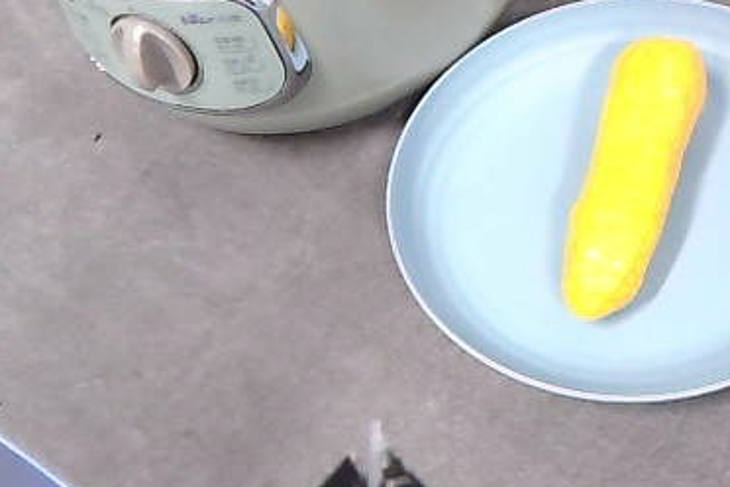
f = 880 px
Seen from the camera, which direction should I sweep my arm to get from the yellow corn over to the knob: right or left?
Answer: Left.
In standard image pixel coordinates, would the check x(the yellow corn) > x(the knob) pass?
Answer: Yes.
